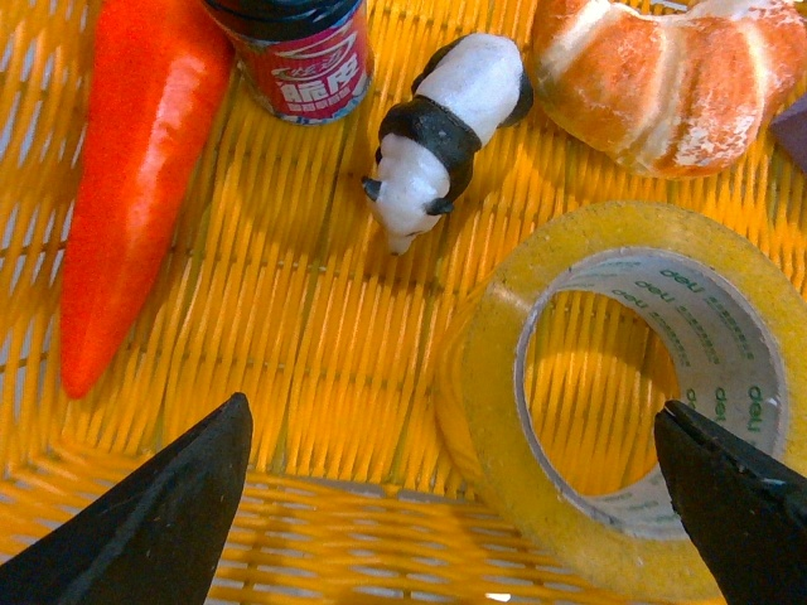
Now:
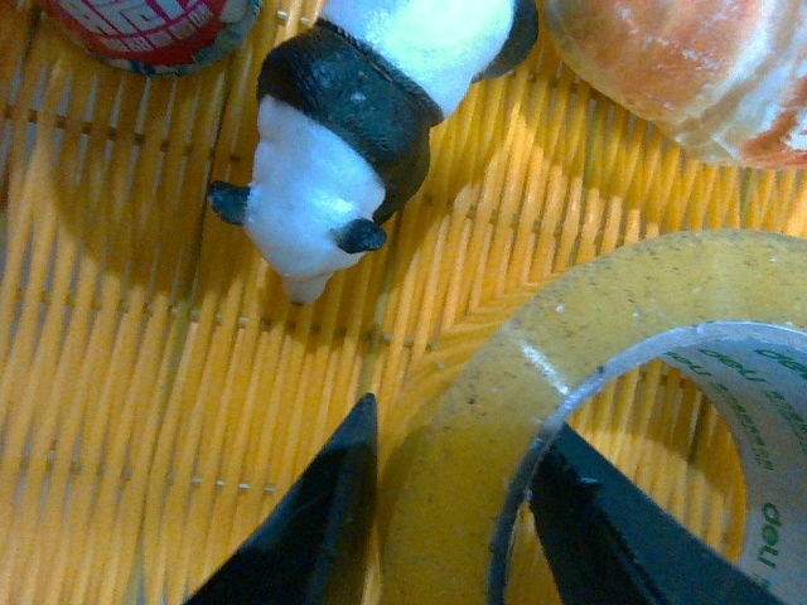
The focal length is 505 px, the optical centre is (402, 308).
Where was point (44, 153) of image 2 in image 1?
[236, 169]
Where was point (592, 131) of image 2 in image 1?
[568, 161]
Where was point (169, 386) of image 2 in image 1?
[306, 313]
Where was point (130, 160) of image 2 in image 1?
[288, 174]
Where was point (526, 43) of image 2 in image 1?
[527, 107]
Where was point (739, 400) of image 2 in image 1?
[665, 319]
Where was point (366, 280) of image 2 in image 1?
[428, 250]
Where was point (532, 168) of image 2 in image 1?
[531, 182]
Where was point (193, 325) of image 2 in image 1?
[321, 276]
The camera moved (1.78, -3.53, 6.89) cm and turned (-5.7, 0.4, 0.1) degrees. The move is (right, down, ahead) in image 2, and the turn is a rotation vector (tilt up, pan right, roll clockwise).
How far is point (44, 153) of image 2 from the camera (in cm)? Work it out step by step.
Match in image 1: (236, 169)
Lens distortion: small
Corrected for the turn = (236, 169) rotated by (5.7, -0.4, -0.1) degrees = (226, 113)
Disparity in x = 226 - 44 = 182 px
Pixels from centre = 226 - 402 = -176 px
Depth = (focal length · move right - pixels from centre · move ahead) / disparity = (505 · 1.78 - (-176) · 6.89) / 182 = (898.9 - (-1212.64)) / 182 = 2111.54 / 182 = 11.6 cm
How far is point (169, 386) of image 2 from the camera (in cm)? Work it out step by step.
Match in image 1: (306, 313)
Lens distortion: small
Corrected for the turn = (306, 313) rotated by (5.7, -0.4, -0.1) degrees = (302, 263)
Disparity in x = 302 - 169 = 133 px
Pixels from centre = 302 - 402 = -100 px
Depth = (focal length · move right - pixels from centre · move ahead) / disparity = (505 · 1.78 - (-100) · 6.89) / 133 = (898.9 - (-689)) / 133 = 1587.9 / 133 = 11.9 cm
